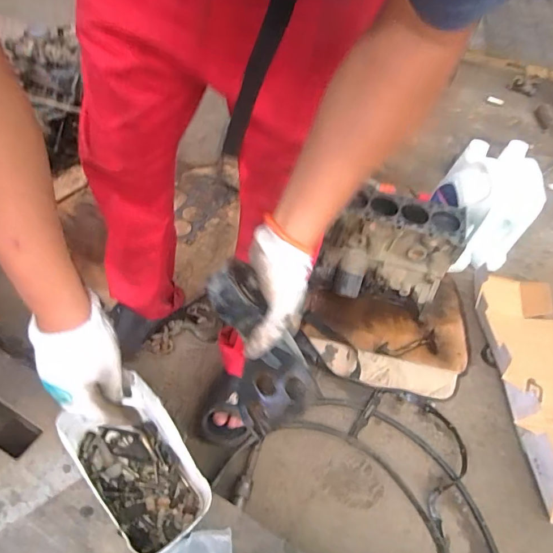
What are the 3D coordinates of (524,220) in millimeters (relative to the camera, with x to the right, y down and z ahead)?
(686, -147, 1255)

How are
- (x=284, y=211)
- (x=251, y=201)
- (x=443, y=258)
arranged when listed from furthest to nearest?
(x=443, y=258), (x=251, y=201), (x=284, y=211)

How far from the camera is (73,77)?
1.26 meters

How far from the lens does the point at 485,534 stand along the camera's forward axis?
0.81m

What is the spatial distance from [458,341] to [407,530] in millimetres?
503

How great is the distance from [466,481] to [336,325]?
1.483 feet

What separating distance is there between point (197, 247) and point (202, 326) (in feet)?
0.93

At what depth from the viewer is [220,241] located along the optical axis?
4.116 feet

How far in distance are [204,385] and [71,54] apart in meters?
1.05

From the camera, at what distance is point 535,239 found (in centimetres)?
149.4

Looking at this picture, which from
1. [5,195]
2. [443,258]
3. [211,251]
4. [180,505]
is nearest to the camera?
[5,195]

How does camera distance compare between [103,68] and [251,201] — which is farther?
[251,201]

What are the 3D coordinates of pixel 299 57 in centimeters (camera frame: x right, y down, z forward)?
(2.4, -25.2, 51.9)

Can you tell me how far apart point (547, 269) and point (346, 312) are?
722mm

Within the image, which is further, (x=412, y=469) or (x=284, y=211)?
(x=412, y=469)

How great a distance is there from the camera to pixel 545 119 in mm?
1952

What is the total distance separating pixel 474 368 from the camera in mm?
1084

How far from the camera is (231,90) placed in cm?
54.5

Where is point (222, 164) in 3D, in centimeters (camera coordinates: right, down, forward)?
(-19.8, -38.4, 149.4)

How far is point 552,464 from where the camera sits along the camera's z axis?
2.749 feet

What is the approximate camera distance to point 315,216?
0.45 metres

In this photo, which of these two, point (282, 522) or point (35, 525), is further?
point (282, 522)

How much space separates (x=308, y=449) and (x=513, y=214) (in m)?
0.89
